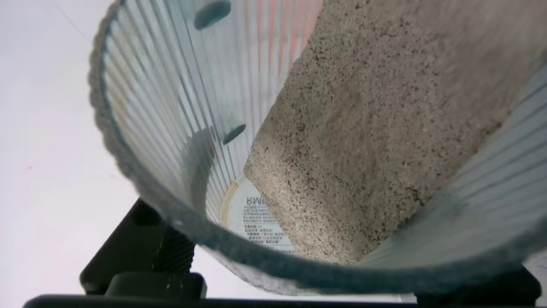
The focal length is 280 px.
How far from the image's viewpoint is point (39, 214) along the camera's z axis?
0.294 meters

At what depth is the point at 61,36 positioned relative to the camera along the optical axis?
0.289 meters

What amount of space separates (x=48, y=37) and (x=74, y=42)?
0.027m

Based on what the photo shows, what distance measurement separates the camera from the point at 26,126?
0.290 meters

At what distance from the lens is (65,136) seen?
295 mm

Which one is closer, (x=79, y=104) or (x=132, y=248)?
(x=132, y=248)

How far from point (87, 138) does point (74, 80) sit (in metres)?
0.062

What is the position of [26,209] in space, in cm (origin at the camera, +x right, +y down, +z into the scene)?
(-26.0, 6.0, 29.3)

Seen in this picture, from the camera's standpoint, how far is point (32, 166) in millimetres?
292

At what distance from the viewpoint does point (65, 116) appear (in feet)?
0.964

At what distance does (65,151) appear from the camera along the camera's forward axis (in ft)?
0.968

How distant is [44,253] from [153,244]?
0.318 metres

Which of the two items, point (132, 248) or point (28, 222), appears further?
point (28, 222)

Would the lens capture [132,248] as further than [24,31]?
No

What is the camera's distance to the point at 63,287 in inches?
11.76

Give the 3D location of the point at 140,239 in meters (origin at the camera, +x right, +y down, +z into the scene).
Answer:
(-0.035, 0.024, 0.076)

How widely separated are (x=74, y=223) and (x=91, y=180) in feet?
0.163

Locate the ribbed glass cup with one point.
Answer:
(162,120)
